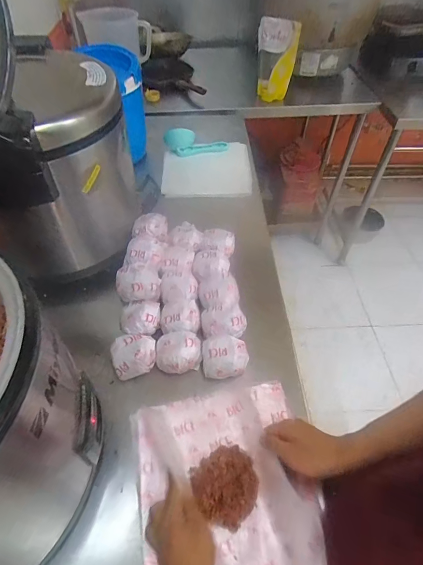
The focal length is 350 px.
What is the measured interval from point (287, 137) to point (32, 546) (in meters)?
1.69

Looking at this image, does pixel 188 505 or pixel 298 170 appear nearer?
pixel 188 505

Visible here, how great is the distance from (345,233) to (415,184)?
2.552 feet

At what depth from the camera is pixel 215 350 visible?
0.61 meters

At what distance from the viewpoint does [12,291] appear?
352 mm

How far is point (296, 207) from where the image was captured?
2066 millimetres

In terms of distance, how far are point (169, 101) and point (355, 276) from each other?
1.41 meters

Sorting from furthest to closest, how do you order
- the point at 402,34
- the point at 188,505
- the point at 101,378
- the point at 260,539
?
the point at 402,34, the point at 101,378, the point at 260,539, the point at 188,505

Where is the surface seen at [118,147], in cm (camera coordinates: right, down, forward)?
(-18.9, -27.2, 70.2)

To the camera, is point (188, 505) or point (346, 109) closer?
point (188, 505)

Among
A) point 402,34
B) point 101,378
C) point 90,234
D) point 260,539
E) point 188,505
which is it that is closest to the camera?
point 188,505

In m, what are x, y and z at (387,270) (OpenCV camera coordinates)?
(1.025, -0.068, 2.037)

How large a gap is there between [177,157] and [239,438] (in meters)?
0.88

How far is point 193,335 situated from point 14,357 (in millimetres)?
366

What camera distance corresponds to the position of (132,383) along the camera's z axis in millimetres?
617

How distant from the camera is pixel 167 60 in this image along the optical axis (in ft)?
5.02

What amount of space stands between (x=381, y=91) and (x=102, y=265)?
1.53 metres

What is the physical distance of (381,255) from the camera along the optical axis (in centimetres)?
203.8

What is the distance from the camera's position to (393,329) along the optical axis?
1650 mm

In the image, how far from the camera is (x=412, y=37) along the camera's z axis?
4.336ft

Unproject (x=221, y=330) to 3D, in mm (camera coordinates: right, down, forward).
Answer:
(19, 89, 649)

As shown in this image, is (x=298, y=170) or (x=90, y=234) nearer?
(x=90, y=234)

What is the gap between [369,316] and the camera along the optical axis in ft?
7.04
